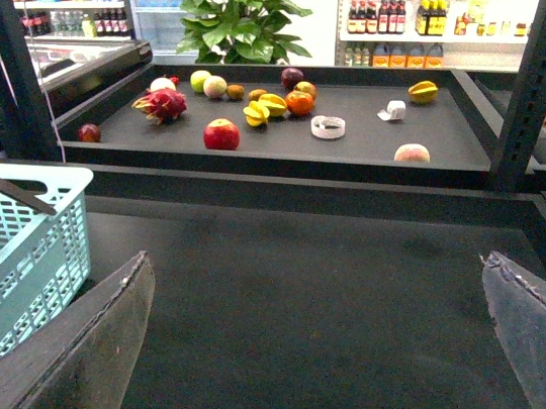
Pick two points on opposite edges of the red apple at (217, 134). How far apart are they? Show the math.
True size ≈ 9.3 cm
Endpoints: (203, 134), (239, 134)
Size in pixels = 239 - 203 = 36 px
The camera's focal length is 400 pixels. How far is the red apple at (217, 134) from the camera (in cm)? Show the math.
Depth = focal length · true size / size in pixels = 400 · 9.3 / 36 = 103.3 cm
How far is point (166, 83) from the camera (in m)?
1.397
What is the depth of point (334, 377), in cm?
53.2
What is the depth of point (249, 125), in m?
1.227
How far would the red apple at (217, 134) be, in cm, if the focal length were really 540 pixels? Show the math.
Depth = focal length · true size / size in pixels = 540 · 9.3 / 36 = 139.5 cm
